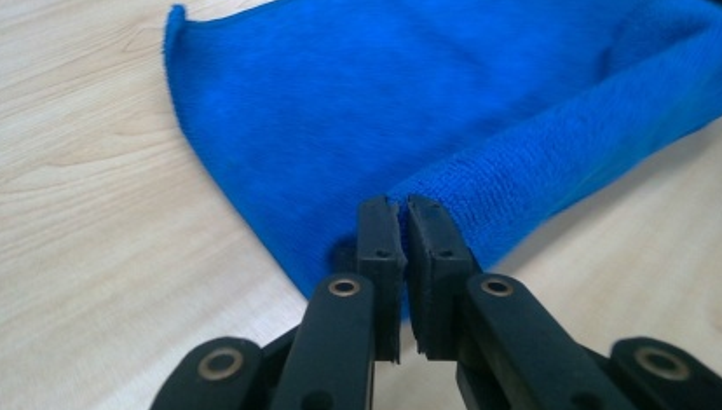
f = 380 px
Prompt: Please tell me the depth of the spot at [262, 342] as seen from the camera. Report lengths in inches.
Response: 5.4 inches

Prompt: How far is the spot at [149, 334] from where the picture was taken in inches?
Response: 5.4 inches

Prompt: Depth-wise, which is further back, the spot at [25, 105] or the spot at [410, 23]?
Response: the spot at [410, 23]

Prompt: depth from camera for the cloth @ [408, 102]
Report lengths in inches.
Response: 7.6 inches

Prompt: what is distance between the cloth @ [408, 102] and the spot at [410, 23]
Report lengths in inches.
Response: 2.5 inches

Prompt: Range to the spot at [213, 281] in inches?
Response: 5.8 inches

